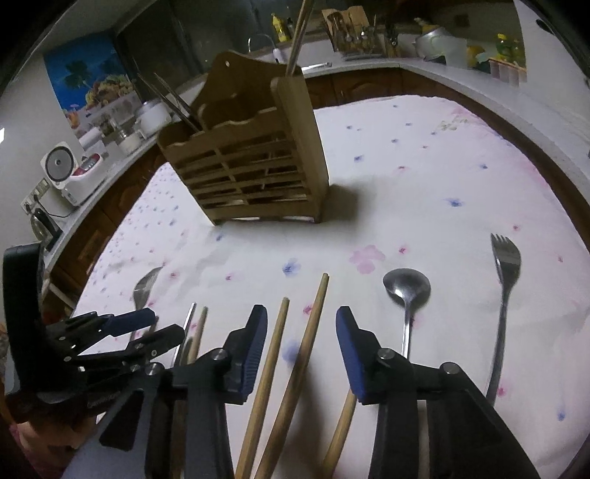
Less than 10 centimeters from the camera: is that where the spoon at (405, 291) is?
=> No
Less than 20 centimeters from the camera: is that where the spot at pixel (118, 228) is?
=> No
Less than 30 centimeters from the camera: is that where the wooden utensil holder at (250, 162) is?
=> Yes
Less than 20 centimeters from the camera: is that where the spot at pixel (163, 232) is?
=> No
